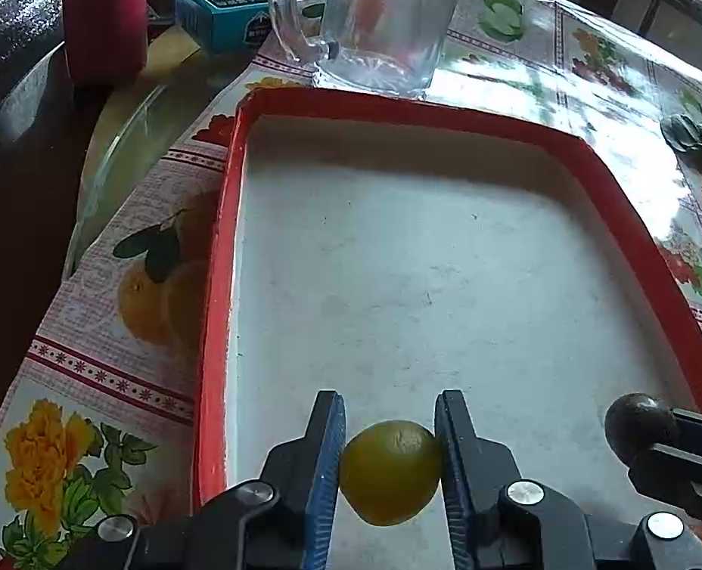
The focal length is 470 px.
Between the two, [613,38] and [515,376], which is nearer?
[515,376]

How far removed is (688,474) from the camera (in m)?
0.105

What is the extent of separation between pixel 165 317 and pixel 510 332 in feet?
0.462

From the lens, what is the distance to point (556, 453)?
15.7 centimetres

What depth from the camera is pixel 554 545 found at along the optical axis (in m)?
0.062

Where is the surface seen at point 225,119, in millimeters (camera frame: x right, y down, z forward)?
(-74, -95, 252)

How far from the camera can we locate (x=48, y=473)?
124mm

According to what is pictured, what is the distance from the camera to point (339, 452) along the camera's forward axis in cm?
11.2

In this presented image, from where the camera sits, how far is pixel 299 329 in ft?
0.569

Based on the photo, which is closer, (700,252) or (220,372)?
(220,372)

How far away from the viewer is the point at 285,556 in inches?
2.77

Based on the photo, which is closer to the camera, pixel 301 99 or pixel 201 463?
pixel 201 463

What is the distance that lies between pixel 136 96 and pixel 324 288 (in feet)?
0.803

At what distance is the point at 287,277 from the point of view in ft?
0.614

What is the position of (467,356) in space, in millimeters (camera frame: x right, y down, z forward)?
(46, 28, 179)

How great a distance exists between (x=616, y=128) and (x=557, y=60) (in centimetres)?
9.3

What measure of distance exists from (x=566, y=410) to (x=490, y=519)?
115mm

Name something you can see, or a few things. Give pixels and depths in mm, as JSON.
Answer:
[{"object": "red-rimmed tray", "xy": [218, 272], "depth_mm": 151}, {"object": "yellow-green fruit", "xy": [389, 472], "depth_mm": 104}]
